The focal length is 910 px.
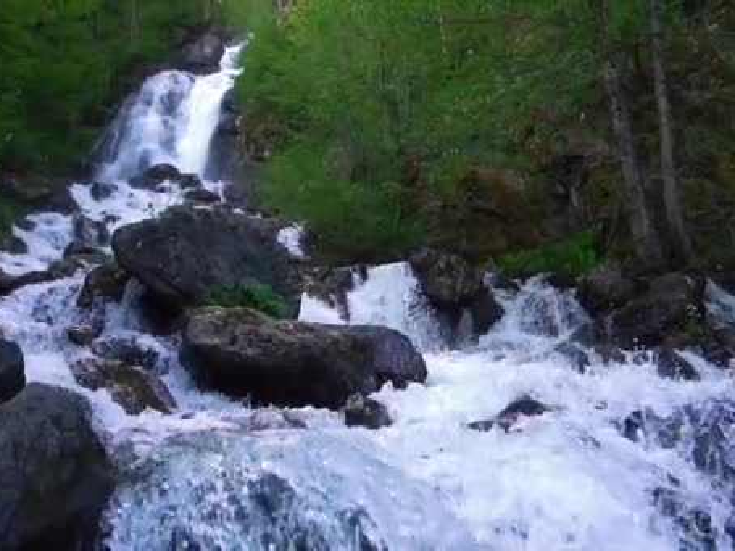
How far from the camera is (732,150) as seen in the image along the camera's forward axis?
53.6ft

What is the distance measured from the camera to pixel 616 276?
1464cm

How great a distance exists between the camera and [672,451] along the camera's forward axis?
8.72m

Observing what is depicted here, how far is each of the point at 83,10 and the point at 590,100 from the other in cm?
1872

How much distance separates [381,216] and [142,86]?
20470 mm

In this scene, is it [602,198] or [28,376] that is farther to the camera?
[602,198]

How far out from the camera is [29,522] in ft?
19.7

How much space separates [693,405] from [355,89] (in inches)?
494

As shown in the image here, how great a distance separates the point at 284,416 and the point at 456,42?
41.5 feet

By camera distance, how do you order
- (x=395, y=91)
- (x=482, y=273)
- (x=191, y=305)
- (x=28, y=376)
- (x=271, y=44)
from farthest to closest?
(x=271, y=44) → (x=395, y=91) → (x=482, y=273) → (x=191, y=305) → (x=28, y=376)

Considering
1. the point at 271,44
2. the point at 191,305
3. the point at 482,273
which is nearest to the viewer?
the point at 191,305

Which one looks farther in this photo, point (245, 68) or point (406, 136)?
point (245, 68)

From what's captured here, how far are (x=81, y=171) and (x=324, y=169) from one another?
13319mm

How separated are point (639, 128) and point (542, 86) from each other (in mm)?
4535

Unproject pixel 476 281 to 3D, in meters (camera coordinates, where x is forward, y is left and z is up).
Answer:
(15.22, -1.82, -0.09)

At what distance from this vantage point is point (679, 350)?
11.7m

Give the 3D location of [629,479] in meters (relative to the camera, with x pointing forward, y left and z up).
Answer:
(8.11, -2.33, -1.82)

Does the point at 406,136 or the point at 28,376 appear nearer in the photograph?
the point at 28,376

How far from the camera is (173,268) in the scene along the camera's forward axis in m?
12.9

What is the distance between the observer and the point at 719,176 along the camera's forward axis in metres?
16.4

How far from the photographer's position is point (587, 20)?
13905 millimetres

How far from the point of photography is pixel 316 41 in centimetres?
2181

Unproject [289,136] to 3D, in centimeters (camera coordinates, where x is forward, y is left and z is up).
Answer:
(2414, 209, 372)
